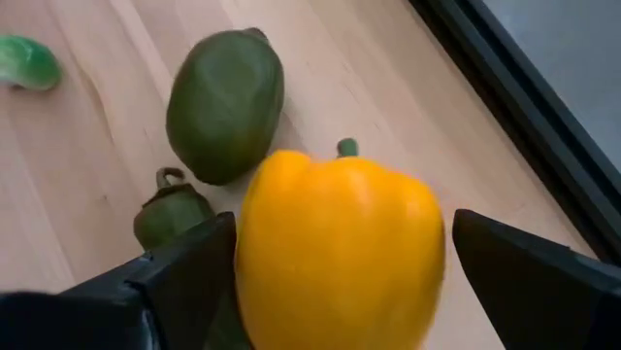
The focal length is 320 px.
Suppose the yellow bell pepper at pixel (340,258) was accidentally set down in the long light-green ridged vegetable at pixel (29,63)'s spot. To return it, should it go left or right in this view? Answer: Right
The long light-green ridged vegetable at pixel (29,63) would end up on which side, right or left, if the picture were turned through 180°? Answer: Right
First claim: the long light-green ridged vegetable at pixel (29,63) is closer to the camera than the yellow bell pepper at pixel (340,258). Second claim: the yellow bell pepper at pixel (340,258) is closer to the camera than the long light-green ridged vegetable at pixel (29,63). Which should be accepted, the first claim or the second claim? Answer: The second claim
